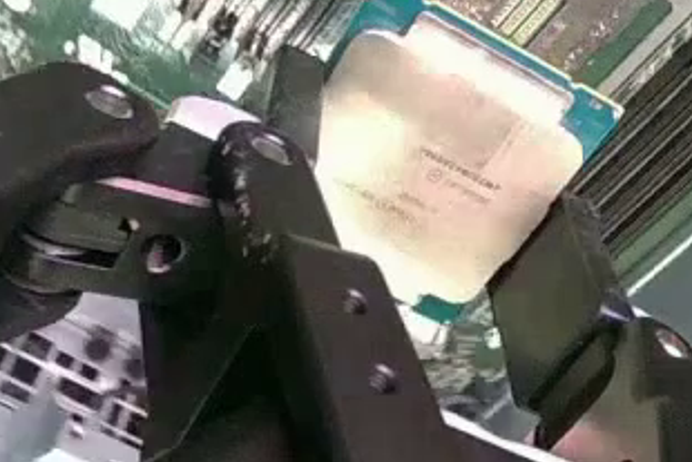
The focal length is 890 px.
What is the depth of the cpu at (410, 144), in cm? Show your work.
True size ≈ 4.2 cm
Opposite edges: (323, 94), (539, 219)
Size in the image = sqrt((539 - 323)^2 + (219 - 94)^2) = 250 px
Depth = focal length * true size / size in the image = 890 * 4.2 / 250 = 15.0 cm
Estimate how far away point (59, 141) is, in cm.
9.3
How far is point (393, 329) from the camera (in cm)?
8.6
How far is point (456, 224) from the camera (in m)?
0.148
